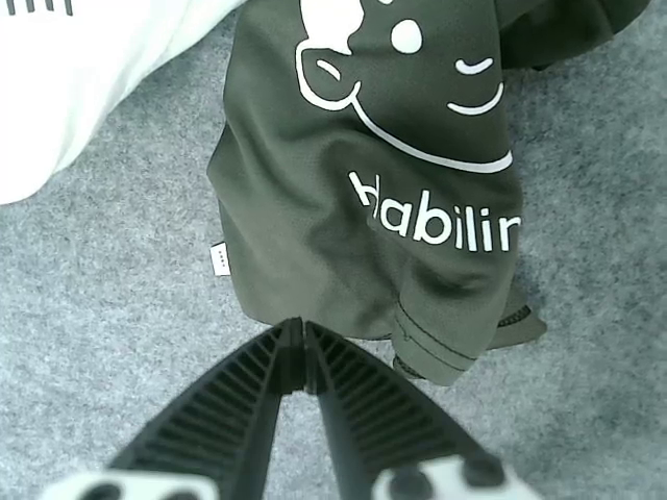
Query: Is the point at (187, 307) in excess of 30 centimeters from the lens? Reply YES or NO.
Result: NO
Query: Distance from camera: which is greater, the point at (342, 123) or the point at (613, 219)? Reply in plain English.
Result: I'd go with the point at (613, 219).
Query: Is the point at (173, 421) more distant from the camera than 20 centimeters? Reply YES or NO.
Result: NO
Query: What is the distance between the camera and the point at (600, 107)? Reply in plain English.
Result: 17.2 centimeters from the camera.
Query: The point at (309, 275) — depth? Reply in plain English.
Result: Its depth is about 17.2 centimeters.
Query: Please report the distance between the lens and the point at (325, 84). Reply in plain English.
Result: Roughly 15.2 centimeters.
